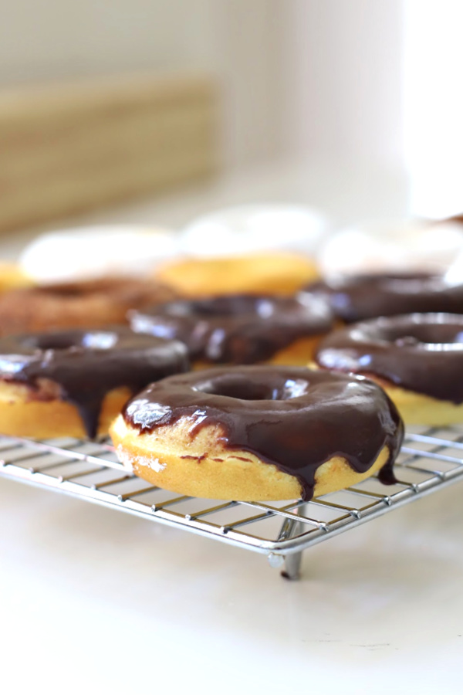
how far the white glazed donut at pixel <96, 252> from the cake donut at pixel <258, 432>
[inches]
It's about 12.9 in.
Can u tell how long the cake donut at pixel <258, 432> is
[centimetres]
My estimate is 8.0 cm.
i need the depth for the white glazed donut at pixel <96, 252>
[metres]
Roughly 0.693 m.
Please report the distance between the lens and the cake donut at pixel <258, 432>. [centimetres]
Around 38.1 cm.
